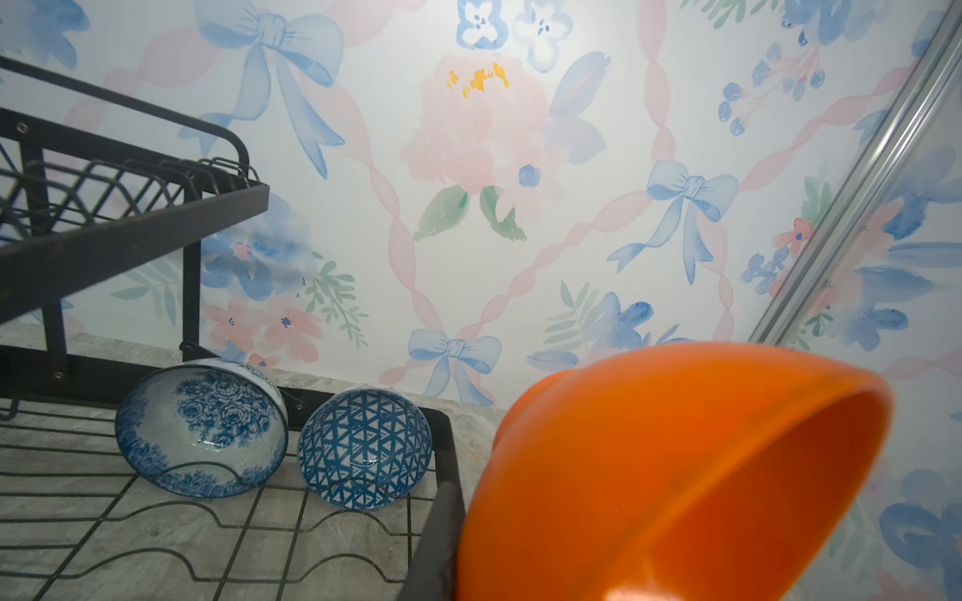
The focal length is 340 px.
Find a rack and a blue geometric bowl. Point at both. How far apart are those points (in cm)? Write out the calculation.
Rack: pixel (142, 222), depth: about 13.2 cm
Blue geometric bowl: pixel (366, 434), depth: about 35.0 cm
Offset across the image: about 15.6 cm
Depth offset = 35.0 - 13.2 = 21.8 cm
Straight-line distance = sqrt(offset across the image^2 + depth offset^2) = sqrt(15.6^2 + 21.8^2) = 26.8 cm
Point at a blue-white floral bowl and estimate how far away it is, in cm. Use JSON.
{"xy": [202, 418], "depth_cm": 30.5}
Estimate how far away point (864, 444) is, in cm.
8.0
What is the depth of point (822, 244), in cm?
52.1
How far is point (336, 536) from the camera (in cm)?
29.5
